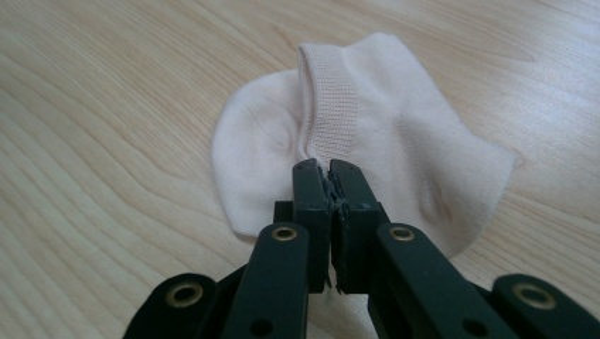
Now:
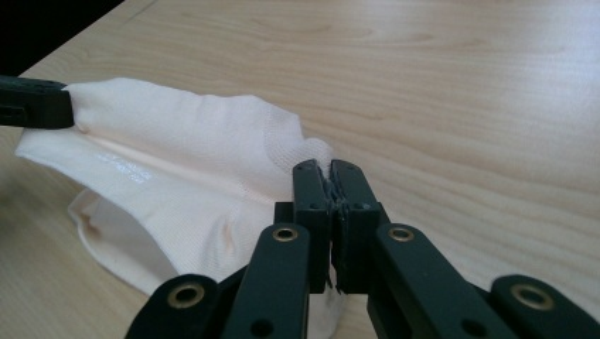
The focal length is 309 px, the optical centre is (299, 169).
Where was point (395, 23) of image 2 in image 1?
[569, 152]
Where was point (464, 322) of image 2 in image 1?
on the gripper
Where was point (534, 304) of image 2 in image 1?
on the gripper
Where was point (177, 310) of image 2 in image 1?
on the gripper
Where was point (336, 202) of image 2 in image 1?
on the gripper
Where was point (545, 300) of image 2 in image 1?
on the gripper
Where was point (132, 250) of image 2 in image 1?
out of view
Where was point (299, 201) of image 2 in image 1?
on the gripper
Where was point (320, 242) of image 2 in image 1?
on the gripper
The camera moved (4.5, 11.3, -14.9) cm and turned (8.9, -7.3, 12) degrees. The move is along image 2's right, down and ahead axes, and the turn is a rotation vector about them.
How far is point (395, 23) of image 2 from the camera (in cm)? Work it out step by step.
In image 1: (569, 152)
Lens distortion: small
With the camera's turn undone = (569, 152) rotated by (-8.9, 7.3, -12) degrees = (637, 134)
Shift in x = 637 − 395 = 242 px
Pixels from centre = 637 − 299 = 338 px
Depth = (focal length × move right − pixels from centre × move ahead) ÷ shift = (309 × 4.5 − 338 × (-14.9)) ÷ 242 = (1390.5 − (-5036.2)) ÷ 242 = 6426.7 ÷ 242 = 26.6 cm
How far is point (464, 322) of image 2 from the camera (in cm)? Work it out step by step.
In image 1: it moves with the camera, so can't triangulate
Depth by eye ≈ 4.7 cm
